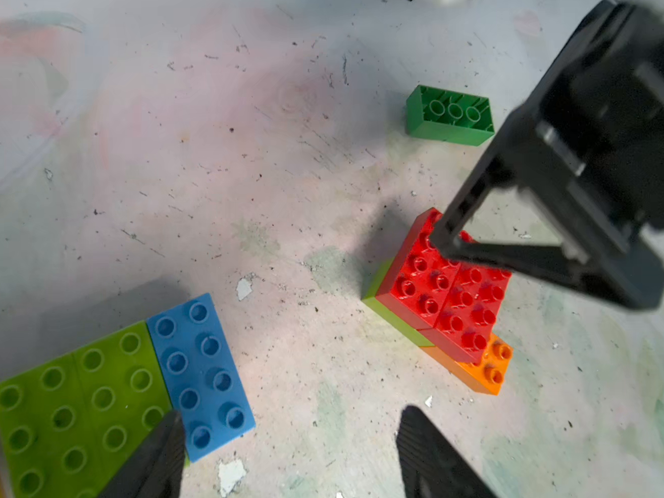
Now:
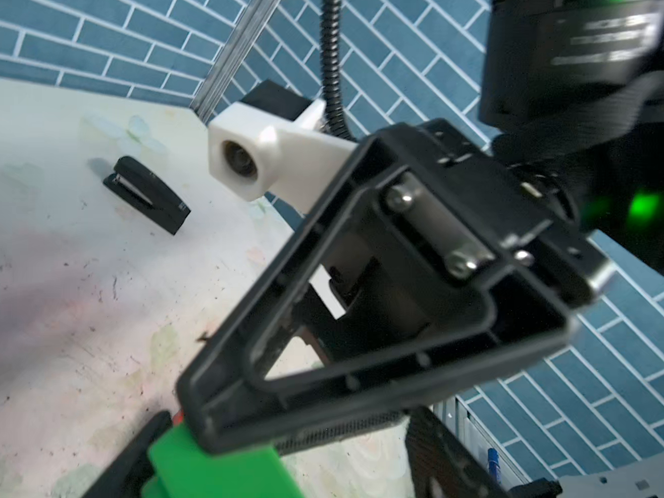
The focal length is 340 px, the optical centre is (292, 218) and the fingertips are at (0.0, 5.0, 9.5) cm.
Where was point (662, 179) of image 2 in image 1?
out of view
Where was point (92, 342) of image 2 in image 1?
[326, 130]
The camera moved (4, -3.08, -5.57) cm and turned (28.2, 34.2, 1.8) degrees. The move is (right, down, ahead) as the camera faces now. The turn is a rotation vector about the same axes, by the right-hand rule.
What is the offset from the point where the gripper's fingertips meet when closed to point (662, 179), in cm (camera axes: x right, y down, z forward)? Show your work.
In image 1: out of view, so can't triangulate
Depth by eye ≈ 11.3 cm
Right of the camera = (x - centre x) × depth / focal length = (662 - 292) × 11.3 / 340 = 12.3 cm
Down from the camera = (y - centre y) × depth / focal length = (179 - 218) × 11.3 / 340 = -1.3 cm
Offset = (right, down, depth) - fingertips = (12.3, -1.3, 11.3) - (0.0, 5.0, 9.5) = (12.3, -6.3, 1.8) cm
Would closing now pinch that exact spot? no
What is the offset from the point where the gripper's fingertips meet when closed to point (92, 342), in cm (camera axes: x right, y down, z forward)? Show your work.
In image 1: (326, 130)
Lens distortion: small, but non-square pixels can throw off triangulation
Depth by eye ≈ 28.1 cm
Right of the camera ≈ -16.5 cm
Down from the camera ≈ 9.5 cm
Offset = (right, down, depth) - fingertips = (-16.5, 9.5, 28.1) - (0.0, 5.0, 9.5) = (-16.5, 4.5, 18.6) cm
Would closing now pinch that exact spot? no
